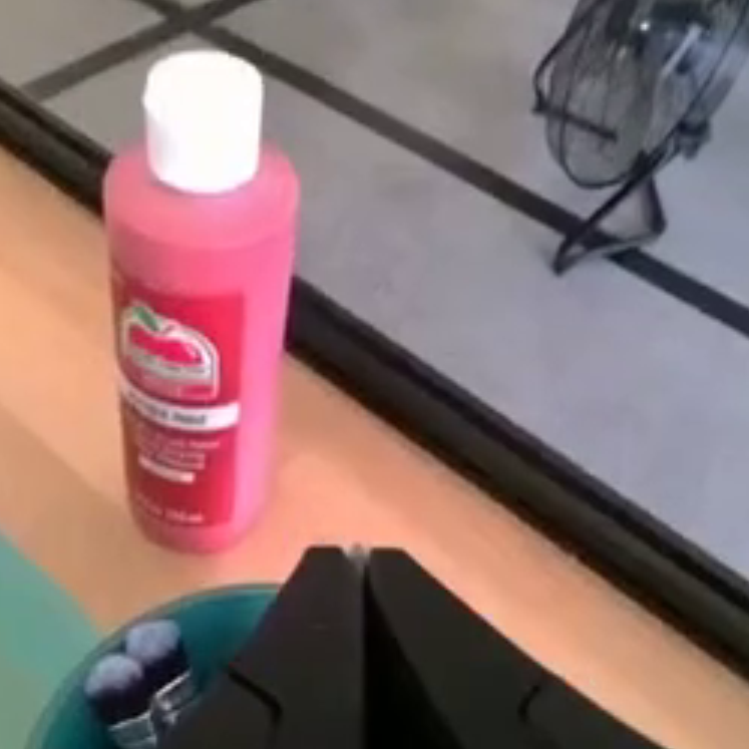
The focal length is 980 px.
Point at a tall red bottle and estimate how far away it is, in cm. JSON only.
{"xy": [200, 188], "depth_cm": 23.1}
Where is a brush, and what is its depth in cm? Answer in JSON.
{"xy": [151, 642], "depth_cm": 17.7}
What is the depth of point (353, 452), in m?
0.363
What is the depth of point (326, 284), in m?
1.683
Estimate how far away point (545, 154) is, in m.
1.952
